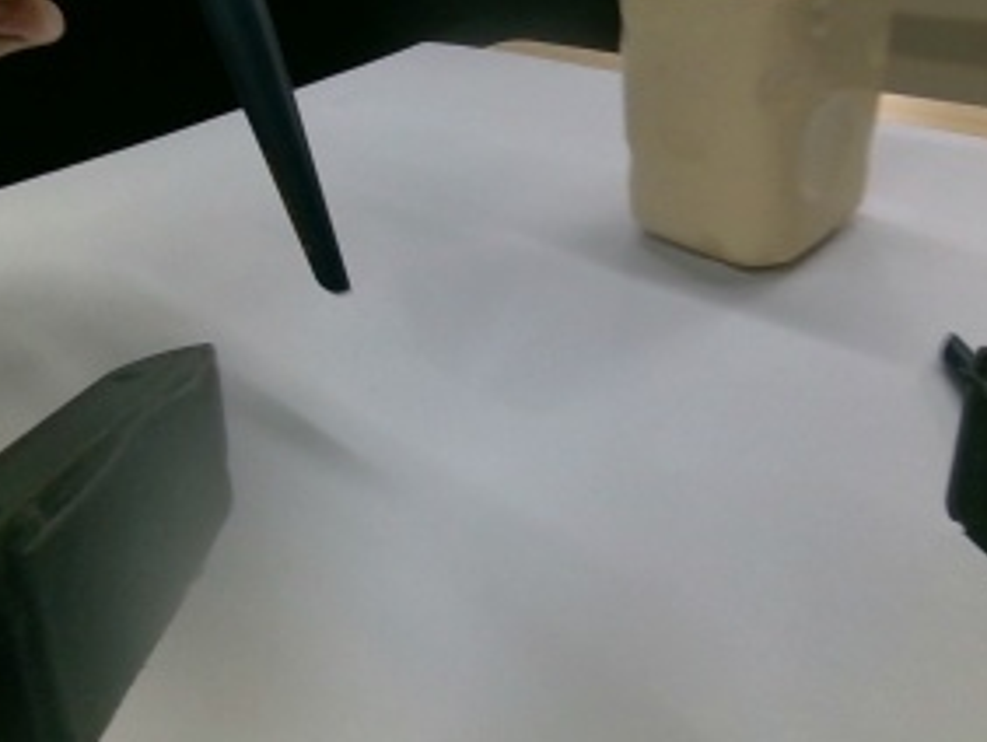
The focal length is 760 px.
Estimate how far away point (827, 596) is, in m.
0.18
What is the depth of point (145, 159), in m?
0.51
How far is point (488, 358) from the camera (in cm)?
28.0
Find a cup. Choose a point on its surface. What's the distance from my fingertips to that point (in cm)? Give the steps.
Where the fingertips would meet: pixel (577, 365), depth ≈ 11.2 cm
Cup: pixel (750, 15), depth ≈ 24.7 cm
Ahead = object depth - fingertip depth = 24.7 - 11.2 = 13.5 cm
Right of the fingertips ≈ 6.7 cm
Down from the fingertips ≈ -10.6 cm
Distance = √(ahead² + right² + down²) = √(13.5² + 6.7² + (-10.6)²) = 18.4 cm
